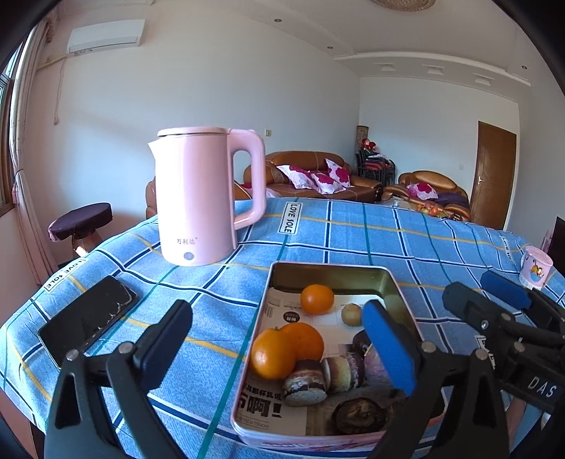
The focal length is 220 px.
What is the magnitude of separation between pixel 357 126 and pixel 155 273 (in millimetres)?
4812

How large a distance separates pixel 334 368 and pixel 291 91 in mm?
3327

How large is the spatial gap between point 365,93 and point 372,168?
186.8cm

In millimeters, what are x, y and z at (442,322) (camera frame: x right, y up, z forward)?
(219, -106, 206)

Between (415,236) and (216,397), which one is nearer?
(216,397)

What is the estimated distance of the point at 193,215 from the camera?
0.305 meters

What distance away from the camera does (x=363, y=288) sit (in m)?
0.264

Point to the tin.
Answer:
(388, 278)

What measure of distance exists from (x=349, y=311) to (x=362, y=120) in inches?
192.39

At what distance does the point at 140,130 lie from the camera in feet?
5.140

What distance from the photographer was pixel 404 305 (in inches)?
7.36

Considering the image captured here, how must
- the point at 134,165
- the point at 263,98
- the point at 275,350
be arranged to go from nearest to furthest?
the point at 275,350, the point at 134,165, the point at 263,98

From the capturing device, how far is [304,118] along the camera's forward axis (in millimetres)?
2913

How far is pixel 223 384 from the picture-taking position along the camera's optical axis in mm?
154

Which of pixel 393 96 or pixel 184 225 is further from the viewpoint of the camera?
pixel 393 96

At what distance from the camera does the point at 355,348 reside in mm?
179

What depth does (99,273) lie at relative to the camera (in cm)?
24.5

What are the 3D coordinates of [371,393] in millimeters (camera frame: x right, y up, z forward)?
(83, -134, 141)
